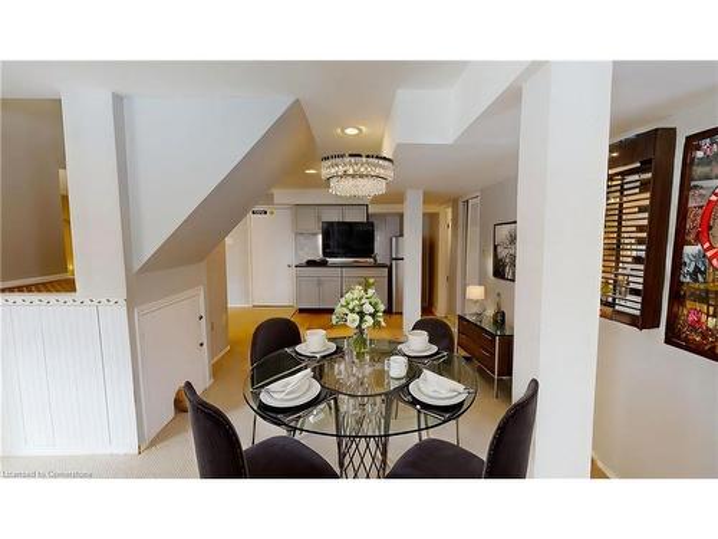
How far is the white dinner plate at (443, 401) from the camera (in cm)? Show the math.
Edge pixels: (407, 388), (464, 400)
True size ≈ 27.0 cm
Size in pixels = sqrt((464 - 407)^2 + (400 - 388)^2) = 58 px
Focal length ≈ 310 px
Distance = focal length * true size / size in pixels = 310 * 27.0 / 58 = 144.3 cm
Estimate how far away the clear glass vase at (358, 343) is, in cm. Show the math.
Edge pixels: (358, 327), (361, 359)
True size ≈ 19.4 cm
Size in pixels = sqrt((361 - 358)^2 + (359 - 327)^2) = 32 px
Distance = focal length * true size / size in pixels = 310 * 19.4 / 32 = 187.9 cm
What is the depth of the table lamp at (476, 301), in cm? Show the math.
Edge pixels: (475, 284), (475, 315)
True size ≈ 35.7 cm
Size in pixels = 315 - 284 = 31 px
Distance = focal length * true size / size in pixels = 310 * 35.7 / 31 = 357.0 cm
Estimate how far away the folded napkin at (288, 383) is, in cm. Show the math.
Edge pixels: (262, 391), (311, 370)
True size ≈ 25.1 cm
Size in pixels = sqrt((311 - 262)^2 + (391 - 370)^2) = 53 px
Distance = focal length * true size / size in pixels = 310 * 25.1 / 53 = 146.8 cm
